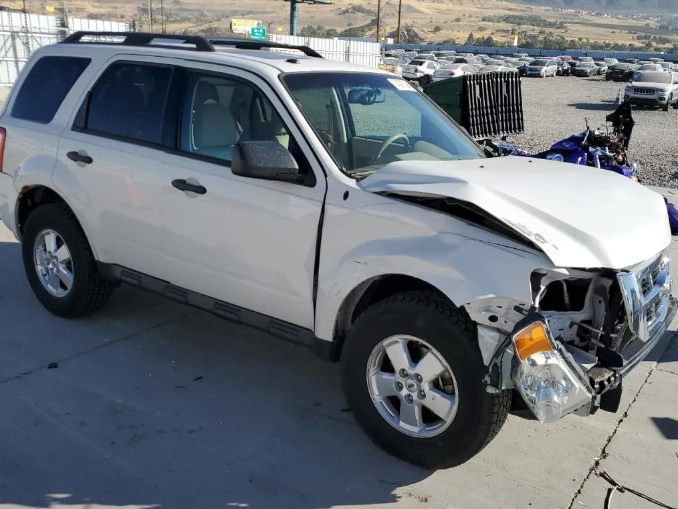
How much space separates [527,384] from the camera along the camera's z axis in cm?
299

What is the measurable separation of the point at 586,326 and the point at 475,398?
64 centimetres

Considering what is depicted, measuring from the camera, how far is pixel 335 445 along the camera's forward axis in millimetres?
3777

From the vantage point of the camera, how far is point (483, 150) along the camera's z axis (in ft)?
15.6

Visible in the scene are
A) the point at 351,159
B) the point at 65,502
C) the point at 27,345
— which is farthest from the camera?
the point at 27,345

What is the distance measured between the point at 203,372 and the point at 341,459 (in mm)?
1298

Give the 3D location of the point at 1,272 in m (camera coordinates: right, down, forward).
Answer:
(-2.99, 0.16, 6.36)

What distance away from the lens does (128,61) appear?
476cm

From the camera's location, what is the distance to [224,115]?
4.38 meters

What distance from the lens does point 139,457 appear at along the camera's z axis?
3625mm

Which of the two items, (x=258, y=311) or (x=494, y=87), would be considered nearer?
(x=258, y=311)

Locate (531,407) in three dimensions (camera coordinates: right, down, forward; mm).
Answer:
(828, 659, 3013)

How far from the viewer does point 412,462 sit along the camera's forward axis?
354 cm

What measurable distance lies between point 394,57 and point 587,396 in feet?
170

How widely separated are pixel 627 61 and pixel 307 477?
68942 millimetres

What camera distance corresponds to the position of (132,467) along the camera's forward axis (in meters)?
3.54

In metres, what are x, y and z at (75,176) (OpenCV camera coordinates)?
(-1.79, -0.53, 4.88)

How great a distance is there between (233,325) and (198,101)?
1.75 m

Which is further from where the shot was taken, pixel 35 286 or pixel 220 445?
pixel 35 286

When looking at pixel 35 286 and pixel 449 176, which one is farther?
pixel 35 286

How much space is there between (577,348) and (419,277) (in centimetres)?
83

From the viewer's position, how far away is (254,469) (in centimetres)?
355

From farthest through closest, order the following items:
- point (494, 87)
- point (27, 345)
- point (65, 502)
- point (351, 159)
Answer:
point (494, 87), point (27, 345), point (351, 159), point (65, 502)
